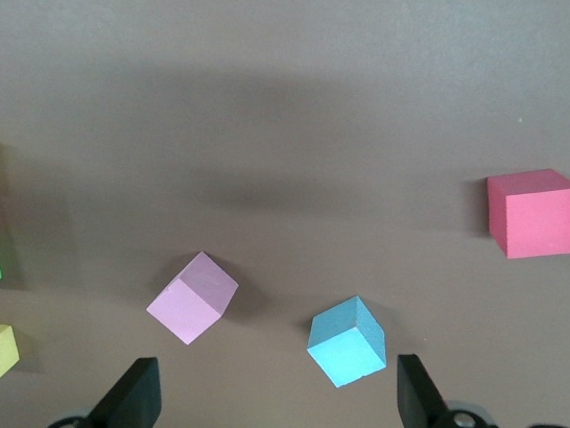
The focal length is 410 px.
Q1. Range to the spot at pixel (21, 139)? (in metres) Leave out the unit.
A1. 0.458

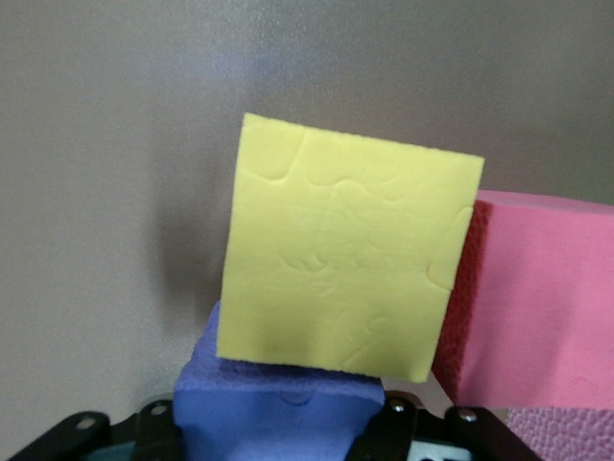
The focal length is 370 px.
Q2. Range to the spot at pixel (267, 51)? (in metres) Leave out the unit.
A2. 0.138

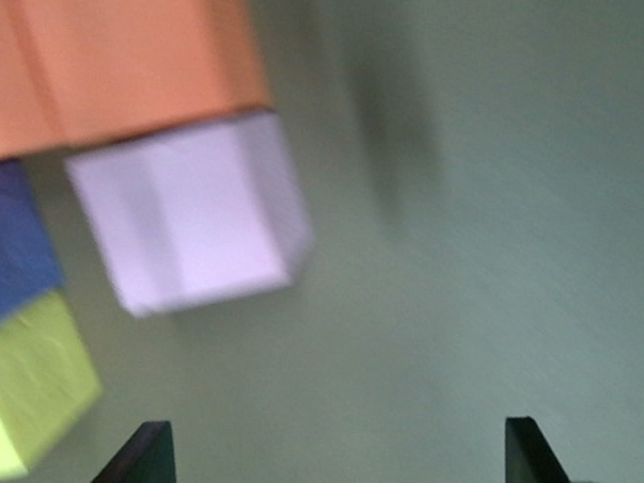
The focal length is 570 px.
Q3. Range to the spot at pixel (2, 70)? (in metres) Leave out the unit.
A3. 0.204

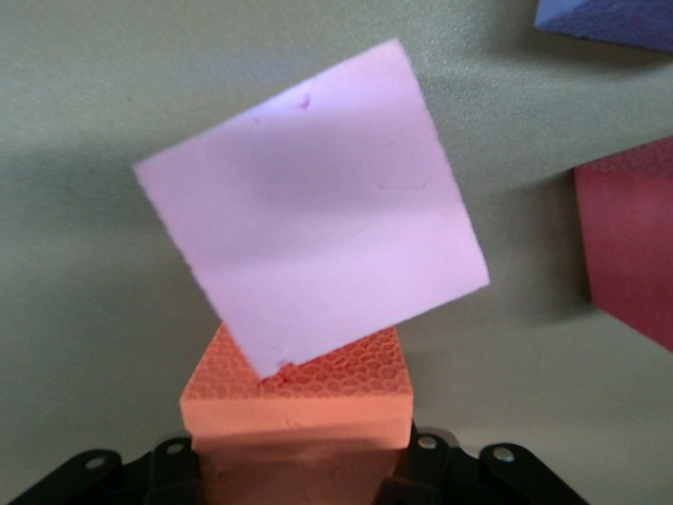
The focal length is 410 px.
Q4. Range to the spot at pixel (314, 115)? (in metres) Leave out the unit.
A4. 0.083

